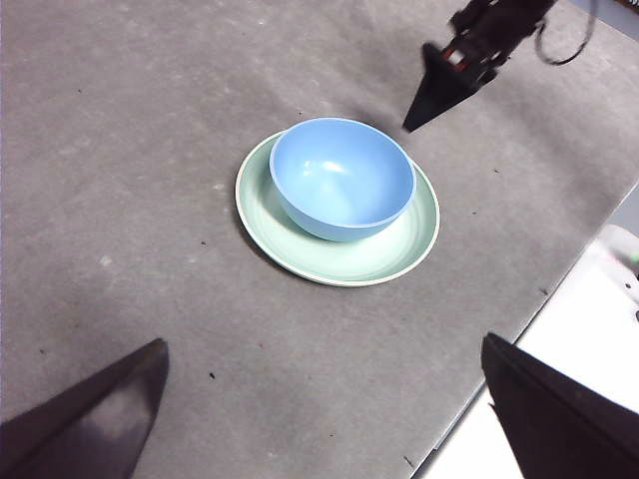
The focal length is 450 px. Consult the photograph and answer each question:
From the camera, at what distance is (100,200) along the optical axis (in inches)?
16.38

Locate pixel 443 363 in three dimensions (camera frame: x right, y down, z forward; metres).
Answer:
(0.099, 0.105, 0.385)

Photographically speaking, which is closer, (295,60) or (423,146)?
(423,146)

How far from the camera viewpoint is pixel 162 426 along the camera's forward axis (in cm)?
31.8

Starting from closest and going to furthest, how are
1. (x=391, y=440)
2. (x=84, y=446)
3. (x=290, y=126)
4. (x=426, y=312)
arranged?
(x=84, y=446)
(x=391, y=440)
(x=426, y=312)
(x=290, y=126)

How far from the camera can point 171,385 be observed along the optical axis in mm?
334

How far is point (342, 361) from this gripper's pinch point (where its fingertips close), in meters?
0.26

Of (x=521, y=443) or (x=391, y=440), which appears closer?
(x=521, y=443)

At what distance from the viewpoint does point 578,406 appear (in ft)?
0.27

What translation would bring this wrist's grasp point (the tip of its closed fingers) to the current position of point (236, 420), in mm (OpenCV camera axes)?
(-67, 101, 206)

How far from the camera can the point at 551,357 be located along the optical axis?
40.5 cm

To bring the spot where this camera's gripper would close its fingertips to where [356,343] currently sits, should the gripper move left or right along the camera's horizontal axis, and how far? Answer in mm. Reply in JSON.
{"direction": "right", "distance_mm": 24}

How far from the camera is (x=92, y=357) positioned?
1.101 feet

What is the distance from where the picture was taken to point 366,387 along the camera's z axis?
0.36 m

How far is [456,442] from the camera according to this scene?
1.147ft

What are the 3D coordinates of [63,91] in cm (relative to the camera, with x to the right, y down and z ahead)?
(-28.1, -15.9, 48.6)

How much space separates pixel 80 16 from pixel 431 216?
1.625 ft

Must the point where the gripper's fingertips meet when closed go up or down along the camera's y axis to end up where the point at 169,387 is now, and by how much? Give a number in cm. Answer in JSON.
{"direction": "down", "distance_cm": 7.8}

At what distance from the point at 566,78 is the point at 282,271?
56.0cm

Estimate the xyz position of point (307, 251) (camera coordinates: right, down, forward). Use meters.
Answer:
(-0.019, 0.011, 0.419)

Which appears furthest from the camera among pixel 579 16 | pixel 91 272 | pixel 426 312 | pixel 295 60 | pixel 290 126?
pixel 579 16

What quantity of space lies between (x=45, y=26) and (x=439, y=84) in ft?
1.54

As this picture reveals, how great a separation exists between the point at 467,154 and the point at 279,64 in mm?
263

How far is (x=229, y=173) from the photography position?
464 millimetres

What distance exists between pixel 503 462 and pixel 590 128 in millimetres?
481

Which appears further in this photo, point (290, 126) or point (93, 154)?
point (290, 126)

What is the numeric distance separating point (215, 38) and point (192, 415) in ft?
1.54
